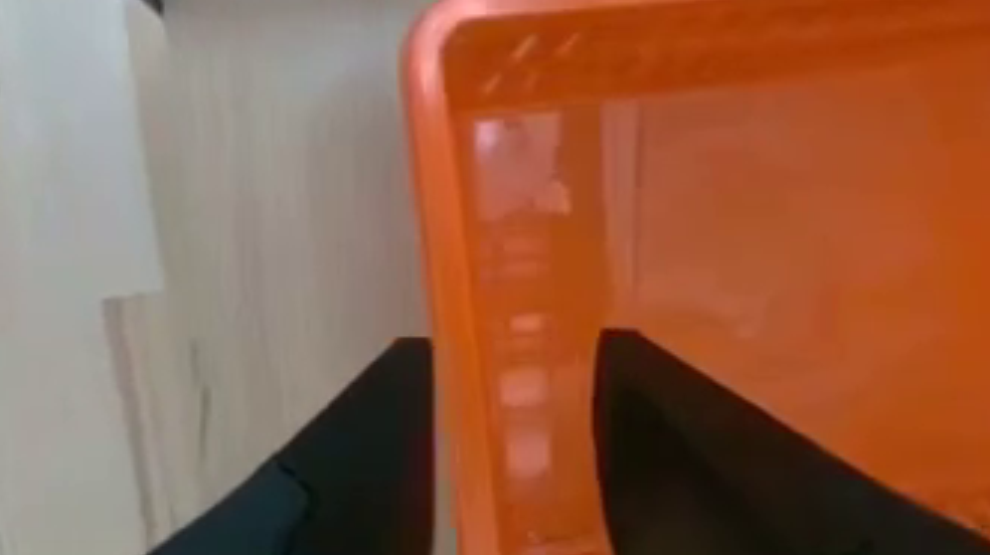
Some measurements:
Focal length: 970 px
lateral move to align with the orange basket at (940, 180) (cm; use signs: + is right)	10
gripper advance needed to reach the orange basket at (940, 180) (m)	0.09
